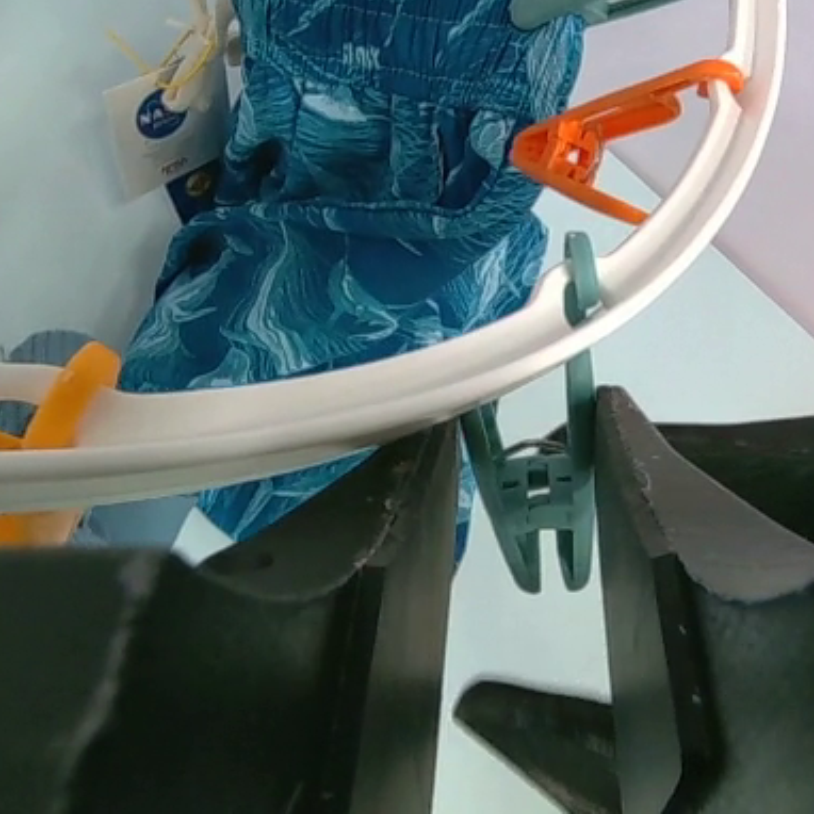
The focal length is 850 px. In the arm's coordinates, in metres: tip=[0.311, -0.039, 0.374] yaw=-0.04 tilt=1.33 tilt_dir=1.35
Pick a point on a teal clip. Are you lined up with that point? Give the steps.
Teal clip: at (533, 493)
Going straight down, the gripper lands at: (74, 572)
Error right in the picture ~ 0.003 m
Error up in the picture ~ -0.015 m (measured parallel to the ground, though from here the point appears above the landing spot)
Picture right, in the arm's axes = (cos(yaw), sin(yaw)) = (cos(-0.04), sin(-0.04)) = (0.999, -0.040)
Picture up, in the arm's axes = (-sin(yaw), cos(yaw)) = (0.040, 0.999)
Move = error right * picture right + error up * picture up = 0.003 * (0.999, -0.040) + (-0.015) * (0.040, 0.999) = (0.002, -0.015) m
Target = tip + move = (0.311, -0.039) + (0.002, -0.015) = (0.313, -0.054) m
Distance to move = sqrt(0.002**2 + (-0.015)**2) = 0.015 m
Lined up (within 0.02 m)? 0.015 < 0.02, so yes
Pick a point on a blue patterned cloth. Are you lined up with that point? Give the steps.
Blue patterned cloth: at (371, 233)
Going straight down, the gripper lands at: (74, 572)
Error right in the picture ~ 0.045 m
Error up in the picture ~ 0.112 m
Picture right, in the arm's axes = (cos(yaw), sin(yaw)) = (cos(-0.04), sin(-0.04)) = (0.999, -0.040)
Picture up, in the arm's axes = (-sin(yaw), cos(yaw)) = (0.040, 0.999)
Move = error right * picture right + error up * picture up = 0.045 * (0.999, -0.040) + 0.112 * (0.040, 0.999) = (0.049, 0.110) m
Target = tip + move = (0.311, -0.039) + (0.049, 0.110) = (0.360, 0.071) m
Distance to move = sqrt(0.049**2 + 0.110**2) = 0.120 m
Lined up (within 0.02 m)? 0.120 >= 0.02, so no
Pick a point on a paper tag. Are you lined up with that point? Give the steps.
Paper tag: at (163, 143)
Going straight down, the gripper lands at: (74, 572)
Error right in the picture ~ -0.004 m
Error up in the picture ~ 0.222 m
Picture right, in the arm's axes = (cos(yaw), sin(yaw)) = (cos(-0.04), sin(-0.04)) = (0.999, -0.040)
Picture up, in the arm's axes = (-sin(yaw), cos(yaw)) = (0.040, 0.999)
Move = error right * picture right + error up * picture up = -0.004 * (0.999, -0.040) + 0.222 * (0.040, 0.999) = (0.005, 0.222) m
Target = tip + move = (0.311, -0.039) + (0.005, 0.222) = (0.316, 0.183) m
Distance to move = sqrt(0.005**2 + 0.222**2) = 0.222 m
Lined up (within 0.02 m)? 0.222 >= 0.02, so no
